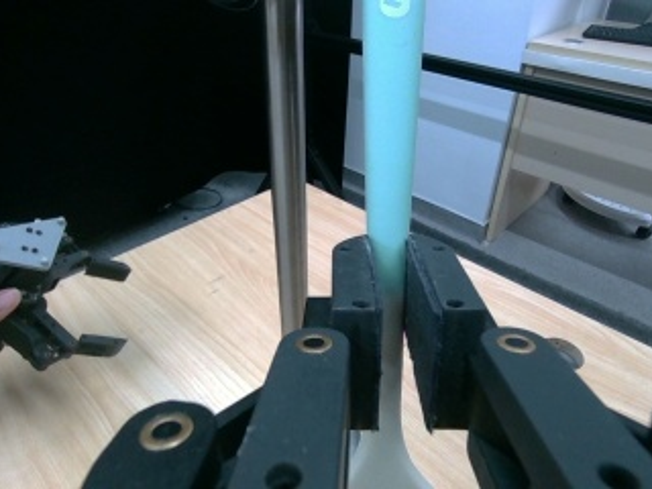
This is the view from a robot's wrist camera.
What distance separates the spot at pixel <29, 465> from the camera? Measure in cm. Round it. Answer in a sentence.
It's 41 cm away.
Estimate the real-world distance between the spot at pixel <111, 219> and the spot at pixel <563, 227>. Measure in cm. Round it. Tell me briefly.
Just about 178 cm.
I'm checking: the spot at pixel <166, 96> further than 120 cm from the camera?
yes
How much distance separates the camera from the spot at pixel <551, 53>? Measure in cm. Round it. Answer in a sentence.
The depth is 126 cm.
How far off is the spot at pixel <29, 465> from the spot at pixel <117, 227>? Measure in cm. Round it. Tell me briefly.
~144 cm
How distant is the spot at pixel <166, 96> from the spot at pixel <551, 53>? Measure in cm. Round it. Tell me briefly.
Around 130 cm, point to point.
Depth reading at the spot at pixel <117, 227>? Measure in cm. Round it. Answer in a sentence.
It's roughly 172 cm from the lens.
